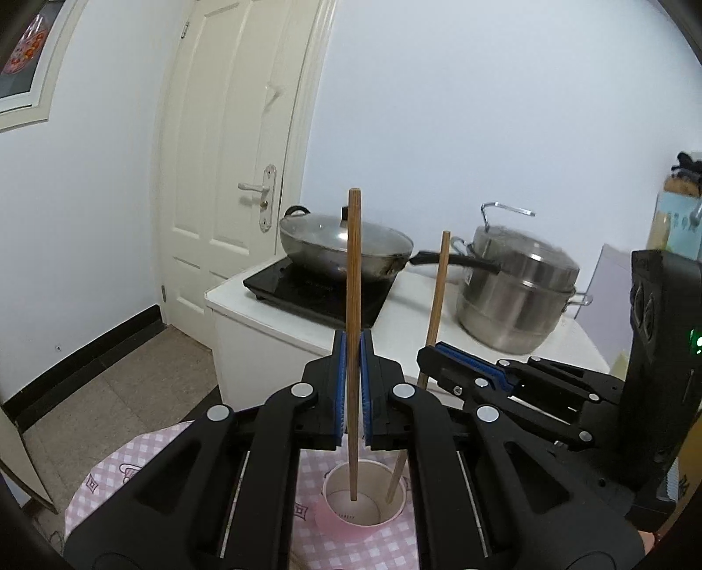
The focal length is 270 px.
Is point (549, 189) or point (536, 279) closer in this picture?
point (536, 279)

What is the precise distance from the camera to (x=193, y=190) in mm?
1063

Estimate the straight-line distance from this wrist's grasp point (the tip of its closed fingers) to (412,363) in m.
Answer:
0.360

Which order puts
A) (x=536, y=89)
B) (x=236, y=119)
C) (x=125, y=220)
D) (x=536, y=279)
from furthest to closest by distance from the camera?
1. (x=125, y=220)
2. (x=236, y=119)
3. (x=536, y=89)
4. (x=536, y=279)

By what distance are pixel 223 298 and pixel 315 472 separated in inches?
15.50

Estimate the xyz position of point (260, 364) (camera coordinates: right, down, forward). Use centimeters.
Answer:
(-19.3, 19.4, 51.8)

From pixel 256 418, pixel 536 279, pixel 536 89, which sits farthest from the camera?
pixel 536 89

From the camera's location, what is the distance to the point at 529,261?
435 mm

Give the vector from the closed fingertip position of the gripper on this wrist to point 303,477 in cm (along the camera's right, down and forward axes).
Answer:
(-6.5, 23.9, 14.8)

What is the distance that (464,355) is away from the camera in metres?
0.147

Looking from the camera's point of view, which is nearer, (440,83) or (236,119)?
(440,83)

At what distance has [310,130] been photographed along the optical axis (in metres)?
0.826

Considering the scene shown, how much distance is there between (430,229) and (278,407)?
0.805 m

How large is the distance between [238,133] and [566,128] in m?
1.178

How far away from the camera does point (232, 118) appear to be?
2.928 ft

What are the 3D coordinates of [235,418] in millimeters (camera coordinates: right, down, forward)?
(-35, 43, 66)

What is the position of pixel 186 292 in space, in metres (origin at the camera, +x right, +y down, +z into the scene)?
(-0.914, 0.117, 1.286)

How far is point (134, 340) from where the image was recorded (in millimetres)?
1204

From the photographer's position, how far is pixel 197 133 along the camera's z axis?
3.159 feet

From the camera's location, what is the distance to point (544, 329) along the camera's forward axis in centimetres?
46.8

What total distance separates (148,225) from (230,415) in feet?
5.460

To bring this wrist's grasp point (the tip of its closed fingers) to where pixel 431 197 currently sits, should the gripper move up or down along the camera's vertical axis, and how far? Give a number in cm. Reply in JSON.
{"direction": "up", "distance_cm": 25.9}

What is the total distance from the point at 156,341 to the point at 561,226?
2.025 metres

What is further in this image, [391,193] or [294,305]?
[391,193]

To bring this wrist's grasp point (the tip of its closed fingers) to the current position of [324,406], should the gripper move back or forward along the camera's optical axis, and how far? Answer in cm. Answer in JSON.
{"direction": "back", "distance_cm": 5.4}

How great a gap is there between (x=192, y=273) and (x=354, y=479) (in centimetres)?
137.0

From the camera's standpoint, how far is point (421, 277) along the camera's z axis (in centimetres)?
84.9
